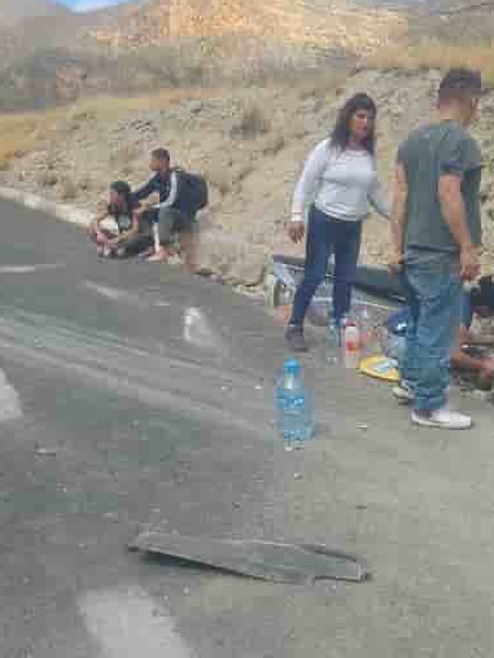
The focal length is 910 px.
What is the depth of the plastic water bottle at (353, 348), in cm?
637.7
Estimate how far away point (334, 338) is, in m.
6.902
